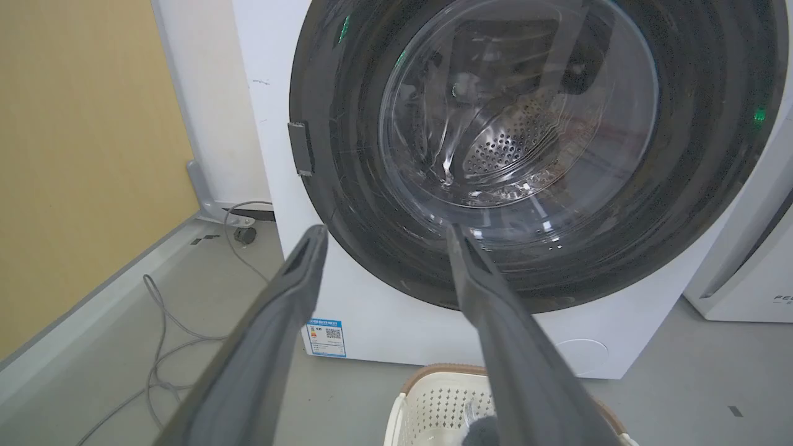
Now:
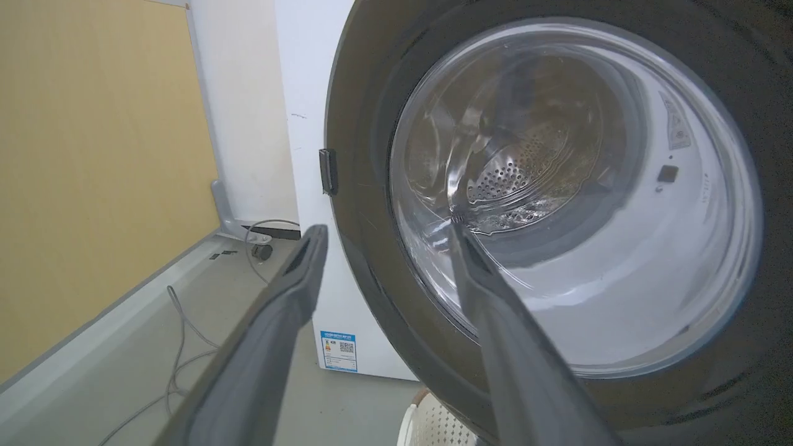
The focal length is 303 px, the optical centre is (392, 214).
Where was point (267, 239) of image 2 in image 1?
[250, 221]
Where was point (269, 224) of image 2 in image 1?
[250, 206]
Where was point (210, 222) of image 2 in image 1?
[190, 206]
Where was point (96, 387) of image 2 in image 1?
[75, 383]
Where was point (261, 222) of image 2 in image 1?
[241, 204]
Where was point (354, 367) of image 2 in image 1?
[342, 352]
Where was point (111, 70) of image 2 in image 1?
[63, 43]
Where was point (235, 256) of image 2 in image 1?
[217, 241]
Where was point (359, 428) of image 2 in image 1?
[349, 416]
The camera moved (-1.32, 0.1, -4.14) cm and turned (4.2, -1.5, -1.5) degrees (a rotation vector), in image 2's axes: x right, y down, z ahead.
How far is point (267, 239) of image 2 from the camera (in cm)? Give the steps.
Match in image 1: (250, 221)
Lens distortion: small
With the camera's turn undone = (250, 221) rotated by (-4.2, 1.5, 1.5) degrees = (259, 239)
Shift in x = 259 - 267 = -8 px, too small to triangulate
Estimated depth ~ 105.1 cm
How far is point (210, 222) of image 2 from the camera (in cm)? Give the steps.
Match in image 1: (190, 206)
Lens distortion: small
With the camera's turn undone = (190, 206) rotated by (-4.2, 1.5, 1.5) degrees = (201, 223)
Shift in x = 201 - 210 = -9 px, too small to triangulate
Estimated depth ~ 103.0 cm
